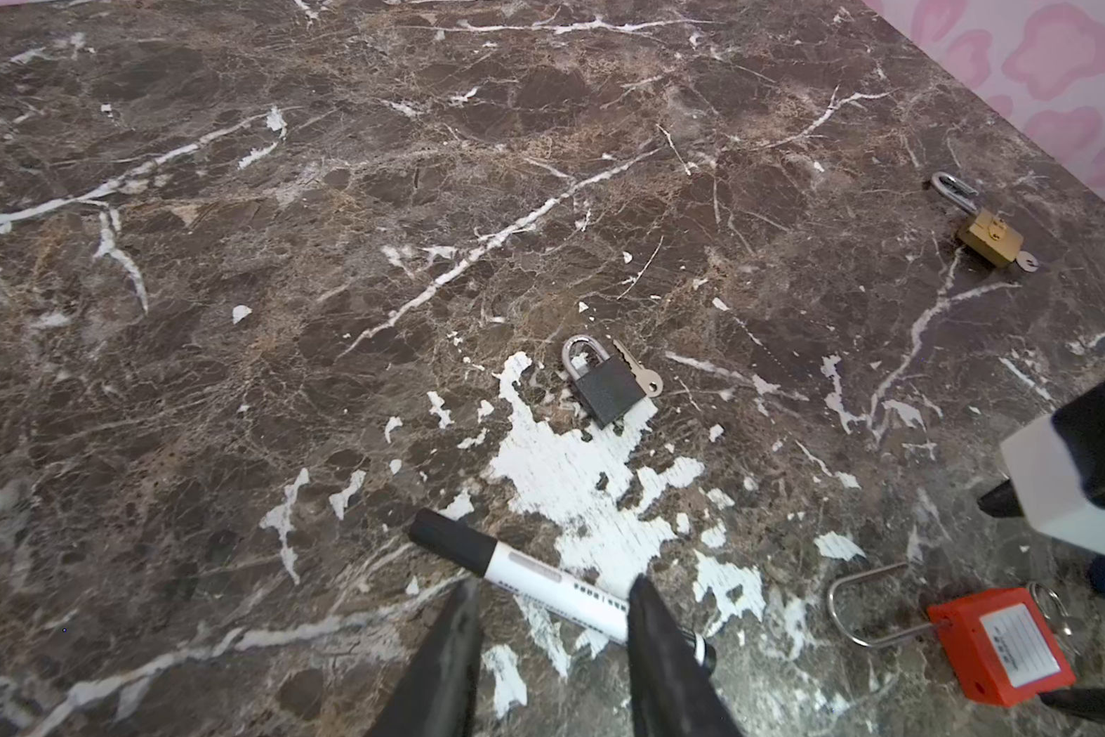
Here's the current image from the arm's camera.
Prompt: Is a right pan the correct fix for the brass padlock at pixel (988,242) being off-centre?
Response: yes

Prompt: If something were placed exactly halfway between the brass padlock at pixel (988,242) and the black padlock at pixel (606,385), would it appear to the left of the brass padlock at pixel (988,242)?
Response: yes

